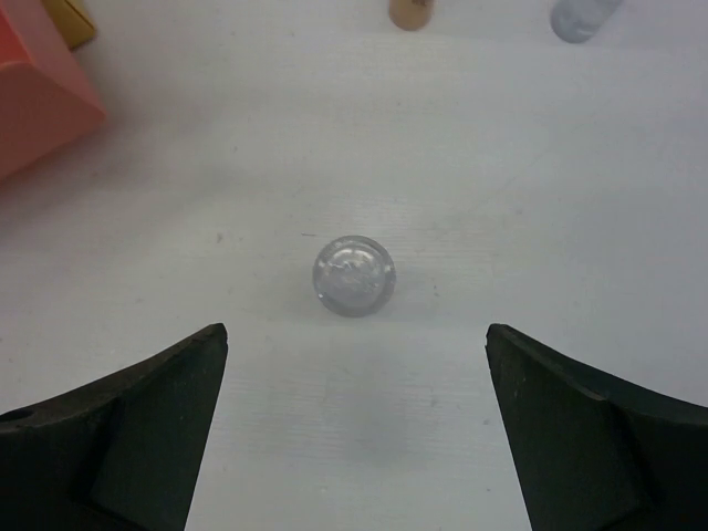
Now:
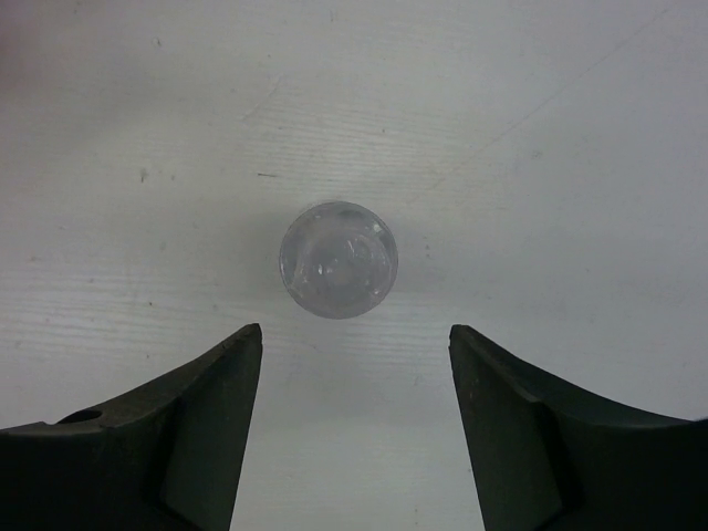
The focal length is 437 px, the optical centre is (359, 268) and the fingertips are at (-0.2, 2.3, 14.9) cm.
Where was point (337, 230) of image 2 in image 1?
[351, 250]
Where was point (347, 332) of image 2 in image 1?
[373, 358]
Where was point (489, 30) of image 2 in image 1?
[475, 121]
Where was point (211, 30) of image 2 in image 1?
[271, 138]
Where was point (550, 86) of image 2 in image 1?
[527, 158]
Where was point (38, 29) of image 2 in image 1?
[154, 145]
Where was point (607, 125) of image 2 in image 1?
[579, 185]
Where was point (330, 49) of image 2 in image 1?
[354, 144]
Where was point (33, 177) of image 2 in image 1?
[142, 242]
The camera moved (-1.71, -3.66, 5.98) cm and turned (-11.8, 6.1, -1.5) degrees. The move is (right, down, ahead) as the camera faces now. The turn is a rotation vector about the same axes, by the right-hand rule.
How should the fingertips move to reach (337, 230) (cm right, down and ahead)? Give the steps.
Same point in image 1: (351, 250)
Lens distortion: small
Without the rotation = (351, 250) rotated by (11.8, -6.1, 1.5) degrees = (305, 156)
Parallax in y = 156 - 230 = -74 px
Pixels from centre = 156 - 268 = -112 px
Depth = (focal length × move down - pixels from centre × move ahead) / parallax = (437 × (-3.66) - (-112) × 5.98) / (-74) = (-1599.42 - (-669.76)) / (-74) = -929.66 / (-74) = 12.6 cm
Right of the camera = (x - centre x) × depth / focal length = (337 - 359) × 12.6 / 437 = -0.6 cm
Down from the camera = (y - centre y) × depth / focal length = (230 - 268) × 12.6 / 437 = -1.1 cm
From the fingertips = (right, down, depth) - fingertips = (-0.6, -1.1, 12.6) - (-0.2, 2.3, 14.9) = (-0.4, -3.4, -2.3) cm
If I closed now, would that point be between the fingertips? no
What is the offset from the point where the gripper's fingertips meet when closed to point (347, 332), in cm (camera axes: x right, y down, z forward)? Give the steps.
Same point in image 1: (373, 358)
Lens distortion: small
Without the rotation = (373, 358) rotated by (11.8, -6.1, 1.5) degrees = (325, 267)
Parallax in y = 267 - 332 = -65 px
Pixels from centre = 267 - 268 = -1 px
Depth = (focal length × move down - pixels from centre × move ahead) / parallax = (437 × (-3.66) - (-1) × 5.98) / (-65) = (-1599.42 - (-5.98)) / (-65) = -1593.44 / (-65) = 24.5 cm
Right of the camera = (x - centre x) × depth / focal length = (347 - 359) × 24.5 / 437 = -0.7 cm
Down from the camera = (y - centre y) × depth / focal length = (332 - 268) × 24.5 / 437 = 3.6 cm
From the fingertips = (right, down, depth) - fingertips = (-0.7, 3.6, 24.5) - (-0.2, 2.3, 14.9) = (-0.5, 1.3, 9.6) cm
If I closed now, would that point be between the fingertips? no
